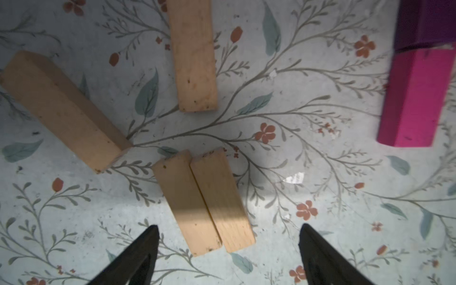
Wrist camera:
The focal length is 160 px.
Question: If something is placed just left of the plain tan block located at (171, 170) in the picture, is it on the side of the plain tan block located at (171, 170) that faces the plain tan wooden bar located at (59, 105)?
Answer: yes

Question: A tight bounding box around the plain tan block located at (171, 170) must grow to also include the plain tan wooden bar located at (59, 105). Which side edge has to be pushed outward, the right or left one?
Answer: left

Question: Taking image rows numbered from the top, is the row of the plain tan block located at (171, 170) minus the row of the plain tan wooden bar located at (59, 105) negative or positive?
Answer: positive

Question: If you swept your eyes down from the top edge of the picture, which of the plain tan block located at (171, 170) or the plain tan wooden bar located at (59, 105) would you come to first?
Answer: the plain tan wooden bar

